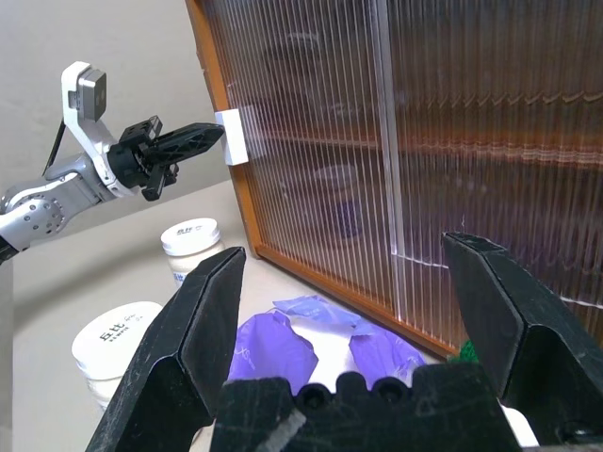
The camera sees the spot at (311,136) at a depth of 29.9 cm.
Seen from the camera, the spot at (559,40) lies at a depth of 15.5 cm.
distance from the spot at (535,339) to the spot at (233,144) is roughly 34.8 cm
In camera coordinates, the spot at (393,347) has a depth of 20.6 cm.
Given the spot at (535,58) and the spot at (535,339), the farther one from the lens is the spot at (535,58).
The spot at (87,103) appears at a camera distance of 33.9 cm.
